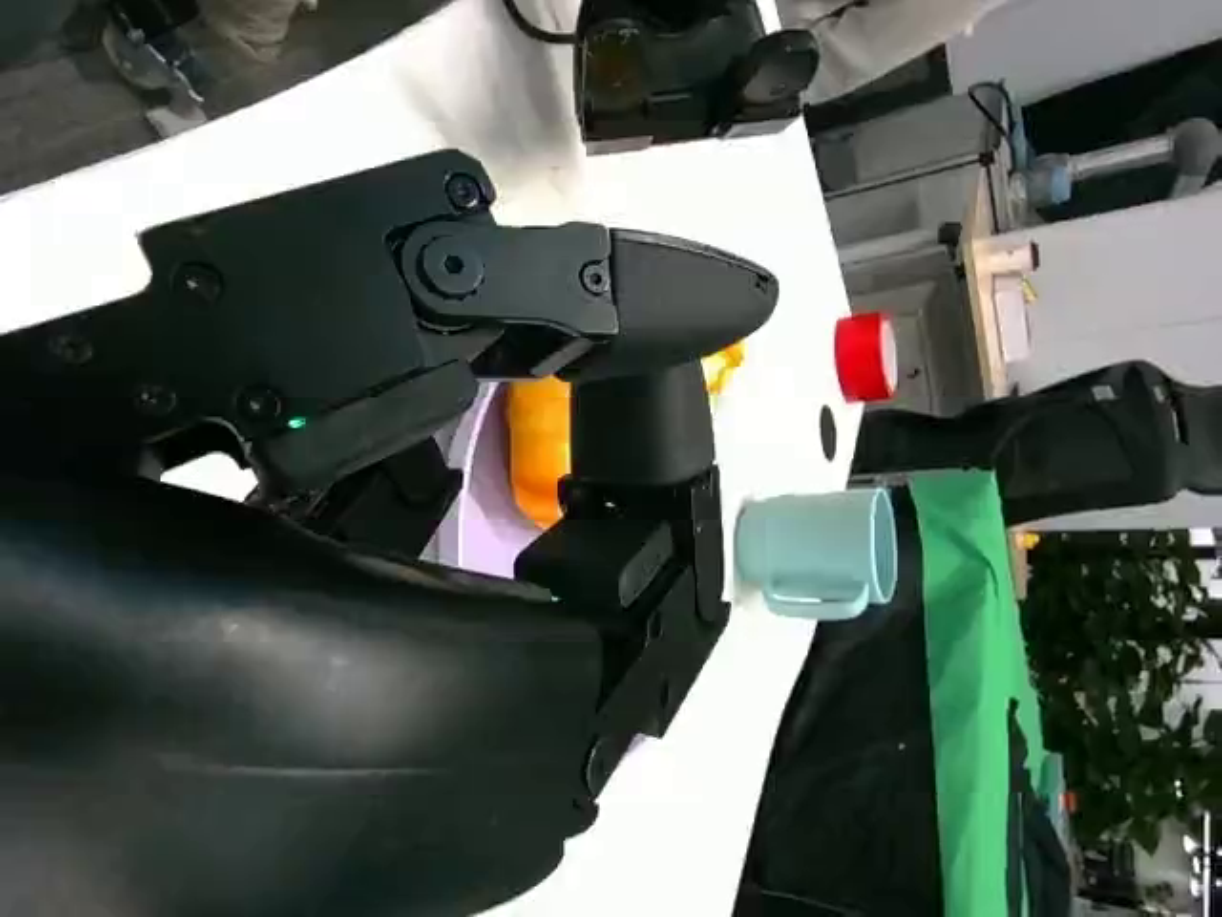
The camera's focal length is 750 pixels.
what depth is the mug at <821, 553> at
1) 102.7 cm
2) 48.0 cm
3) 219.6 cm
2
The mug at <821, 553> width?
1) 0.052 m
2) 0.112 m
2
